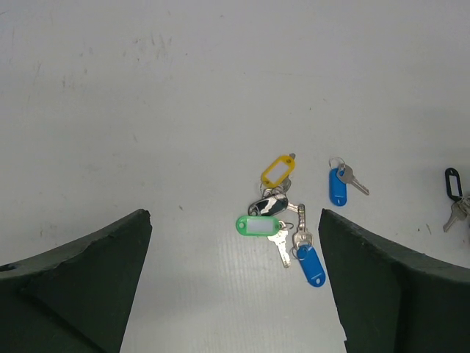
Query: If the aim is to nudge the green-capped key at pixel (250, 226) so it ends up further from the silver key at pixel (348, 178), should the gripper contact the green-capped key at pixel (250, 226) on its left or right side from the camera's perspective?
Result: Right.
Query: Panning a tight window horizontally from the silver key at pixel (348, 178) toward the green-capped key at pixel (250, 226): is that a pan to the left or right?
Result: Left.
